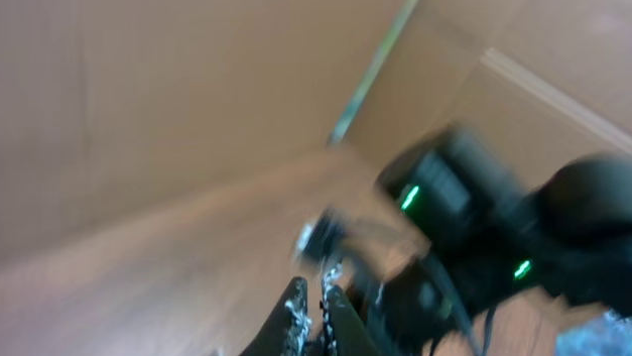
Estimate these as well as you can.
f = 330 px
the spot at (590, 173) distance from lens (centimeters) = 19.7
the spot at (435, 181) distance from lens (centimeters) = 20.7
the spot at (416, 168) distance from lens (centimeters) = 20.7
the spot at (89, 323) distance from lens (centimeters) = 48.0
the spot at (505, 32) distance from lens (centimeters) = 72.4
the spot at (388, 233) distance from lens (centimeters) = 86.1
